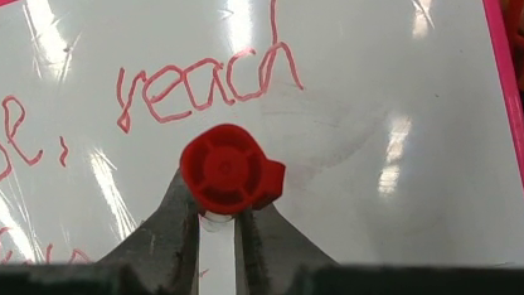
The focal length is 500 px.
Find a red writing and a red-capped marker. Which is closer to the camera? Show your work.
Red writing: pixel (174, 77), depth: about 22.8 cm
Red-capped marker: pixel (227, 172), depth: about 8.6 cm
Depths: 8.6 < 22.8
Closer: red-capped marker
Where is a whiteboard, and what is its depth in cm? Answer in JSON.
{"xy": [14, 127], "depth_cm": 24.5}
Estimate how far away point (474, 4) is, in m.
0.201
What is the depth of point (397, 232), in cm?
21.9
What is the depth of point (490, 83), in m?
0.205
